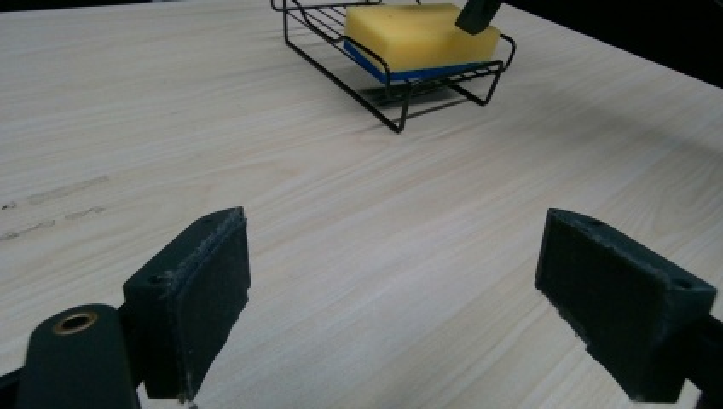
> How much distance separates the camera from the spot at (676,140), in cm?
approximately 34 centimeters
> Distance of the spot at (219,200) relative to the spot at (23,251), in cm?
approximately 10 centimeters
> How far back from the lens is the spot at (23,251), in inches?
approximately 7 inches
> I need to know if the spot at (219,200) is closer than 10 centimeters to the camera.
no
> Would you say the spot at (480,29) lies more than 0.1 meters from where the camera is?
yes
